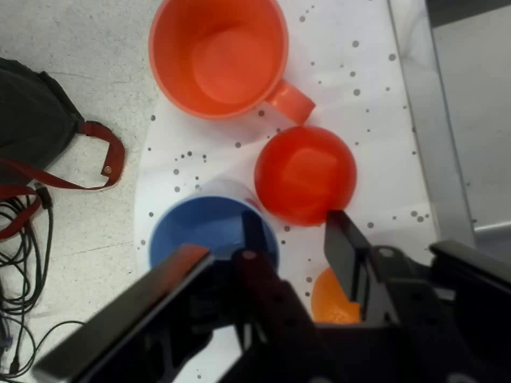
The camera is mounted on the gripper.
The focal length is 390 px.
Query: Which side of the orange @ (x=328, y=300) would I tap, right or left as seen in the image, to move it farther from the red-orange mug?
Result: left
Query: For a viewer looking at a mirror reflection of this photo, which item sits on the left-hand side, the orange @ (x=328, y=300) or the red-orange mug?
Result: the orange
